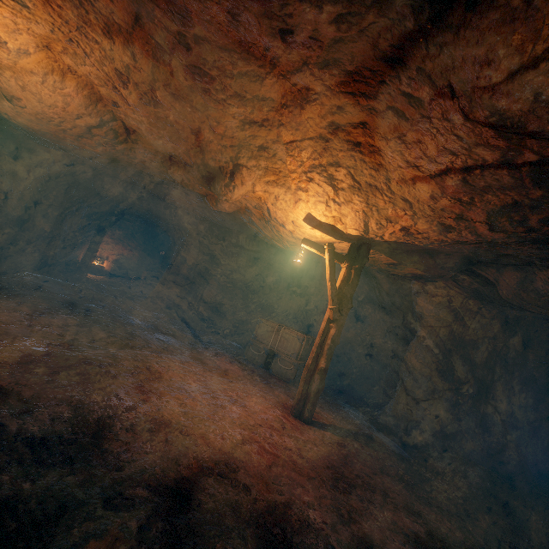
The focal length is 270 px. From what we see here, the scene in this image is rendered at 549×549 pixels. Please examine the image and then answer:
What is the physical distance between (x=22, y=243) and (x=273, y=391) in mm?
12107

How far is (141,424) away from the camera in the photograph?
4066 mm

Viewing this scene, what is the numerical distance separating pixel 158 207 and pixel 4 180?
17.6 ft

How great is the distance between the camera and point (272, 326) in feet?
34.4

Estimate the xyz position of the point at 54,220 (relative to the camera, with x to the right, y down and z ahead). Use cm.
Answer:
(-971, -240, 1211)

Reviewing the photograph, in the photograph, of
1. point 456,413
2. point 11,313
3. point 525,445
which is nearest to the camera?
point 11,313

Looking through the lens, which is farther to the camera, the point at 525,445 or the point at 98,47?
the point at 525,445

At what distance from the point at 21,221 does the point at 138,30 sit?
1203cm

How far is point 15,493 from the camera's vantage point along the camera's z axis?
241cm

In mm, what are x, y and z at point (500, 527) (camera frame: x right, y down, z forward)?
(4281, 4785, 5199)

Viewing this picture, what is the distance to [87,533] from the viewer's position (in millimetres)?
2291

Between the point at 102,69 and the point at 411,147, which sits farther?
the point at 102,69

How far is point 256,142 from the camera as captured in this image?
550 cm

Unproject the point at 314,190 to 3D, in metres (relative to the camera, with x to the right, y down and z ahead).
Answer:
(0.88, -1.84, 6.02)

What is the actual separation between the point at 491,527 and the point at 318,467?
3.48 meters

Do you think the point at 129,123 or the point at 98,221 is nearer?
the point at 129,123

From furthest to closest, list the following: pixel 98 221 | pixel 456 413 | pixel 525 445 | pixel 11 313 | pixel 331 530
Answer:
pixel 98 221 > pixel 525 445 > pixel 456 413 > pixel 11 313 > pixel 331 530

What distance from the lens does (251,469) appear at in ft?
13.3

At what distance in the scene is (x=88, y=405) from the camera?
13.1 feet

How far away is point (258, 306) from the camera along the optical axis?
14867 millimetres

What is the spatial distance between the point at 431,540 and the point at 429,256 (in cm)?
563

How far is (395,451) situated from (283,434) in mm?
3402

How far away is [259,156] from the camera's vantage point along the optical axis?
586 cm
